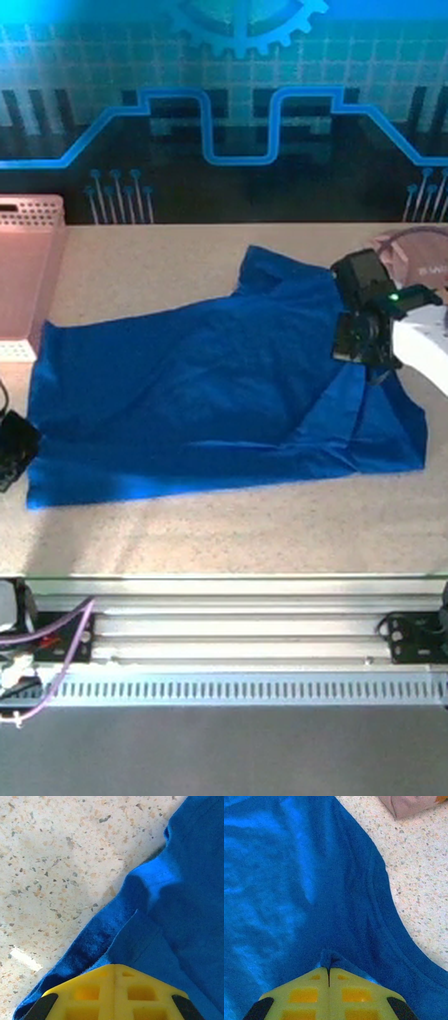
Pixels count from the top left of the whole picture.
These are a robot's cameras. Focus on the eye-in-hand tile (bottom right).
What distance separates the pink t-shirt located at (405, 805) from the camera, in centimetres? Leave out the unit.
19.3
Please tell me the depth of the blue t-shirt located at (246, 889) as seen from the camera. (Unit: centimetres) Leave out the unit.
20.0
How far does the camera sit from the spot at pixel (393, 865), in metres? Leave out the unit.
0.207
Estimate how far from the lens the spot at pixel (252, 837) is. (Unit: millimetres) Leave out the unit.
203
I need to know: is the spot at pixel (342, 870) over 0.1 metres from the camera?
Yep.
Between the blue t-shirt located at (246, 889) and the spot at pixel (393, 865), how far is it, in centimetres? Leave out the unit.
16.6
